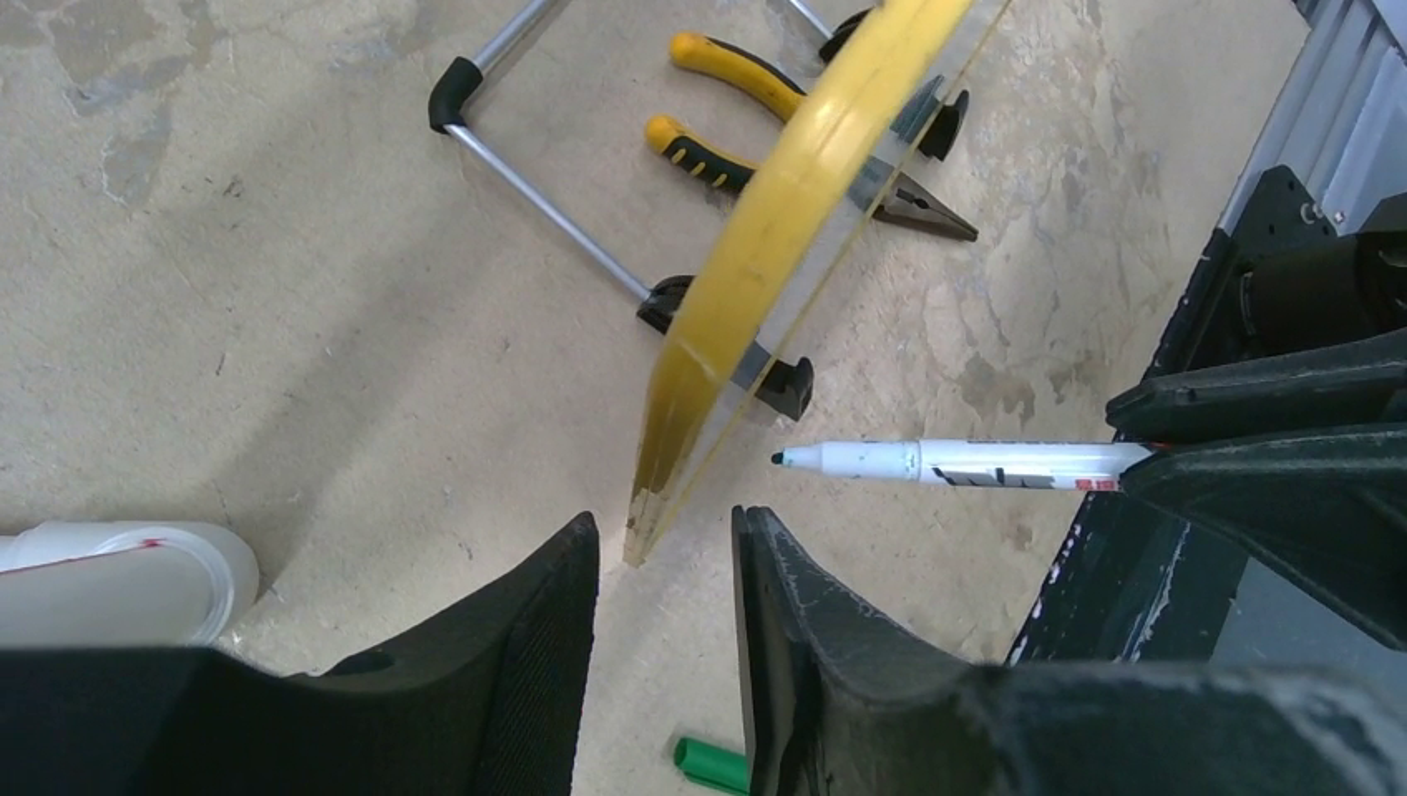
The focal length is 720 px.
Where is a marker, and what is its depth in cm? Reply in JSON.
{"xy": [949, 463], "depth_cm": 14.7}
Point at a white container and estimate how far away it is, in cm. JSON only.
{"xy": [110, 584], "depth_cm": 12.4}
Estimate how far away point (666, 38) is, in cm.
28.5
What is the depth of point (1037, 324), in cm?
35.2
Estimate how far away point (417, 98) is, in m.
0.244
